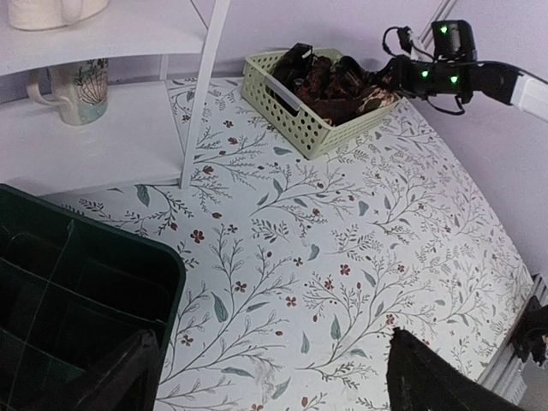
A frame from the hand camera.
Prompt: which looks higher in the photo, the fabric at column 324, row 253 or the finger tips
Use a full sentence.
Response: In the photo, the fabric at column 324, row 253 appears higher than the finger tips.

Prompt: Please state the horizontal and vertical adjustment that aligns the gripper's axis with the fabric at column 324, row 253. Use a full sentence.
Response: To line the gripper up with the fabric at column 324, row 253 in its own frame, it should move 6.9 cm to the right and 14.0 cm down.

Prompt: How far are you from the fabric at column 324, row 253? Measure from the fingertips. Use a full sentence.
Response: The Euclidean distance from the gripper fingertips to the fabric at column 324, row 253 is 29.8 cm.

